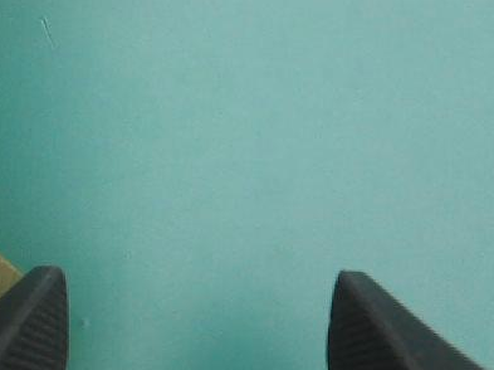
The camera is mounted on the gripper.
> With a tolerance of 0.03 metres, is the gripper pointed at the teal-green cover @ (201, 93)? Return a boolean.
true
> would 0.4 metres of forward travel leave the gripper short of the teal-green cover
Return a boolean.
false
